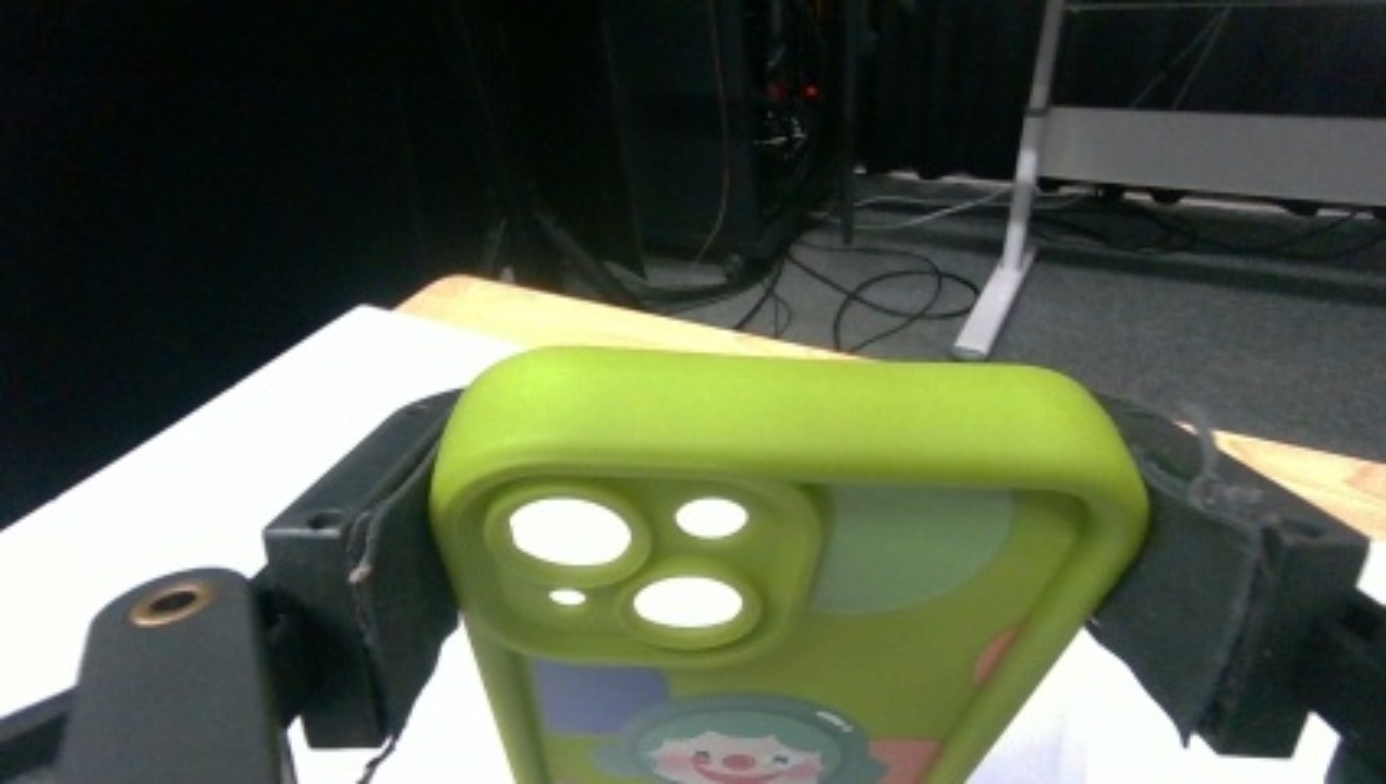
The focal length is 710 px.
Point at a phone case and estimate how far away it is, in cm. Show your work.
Pixel: (786, 553)
Opposite edges: (449, 566), (1122, 566)
Span in the image = 1122 - 449 = 673 px
Actual span: about 7.1 cm
Distance = focal length * actual span / span in the image = 710 * 7.1 / 673 = 7.5 cm
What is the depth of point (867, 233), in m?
1.95
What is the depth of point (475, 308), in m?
0.62
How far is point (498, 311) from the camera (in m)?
0.61
